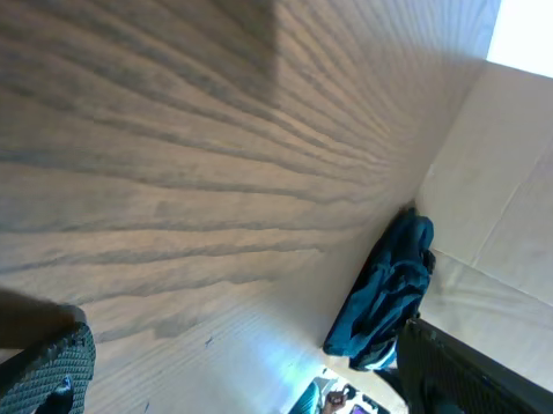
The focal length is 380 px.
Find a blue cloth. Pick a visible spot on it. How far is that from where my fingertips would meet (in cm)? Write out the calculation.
Where the fingertips would meet: pixel (240, 339), depth ≈ 9.5 cm
Blue cloth: pixel (384, 298), depth ≈ 62.8 cm
Forward = object depth - fingertip depth = 62.8 - 9.5 = 53.3 cm
Right of the fingertips ≈ 23.6 cm
Down from the fingertips ≈ 12.1 cm
Straight-line distance = √(forward² + right² + down²) = √(53.3² + 23.6² + 12.1²) = 59.5 cm
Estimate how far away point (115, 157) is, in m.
0.08
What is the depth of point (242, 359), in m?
0.25
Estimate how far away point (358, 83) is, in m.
0.19
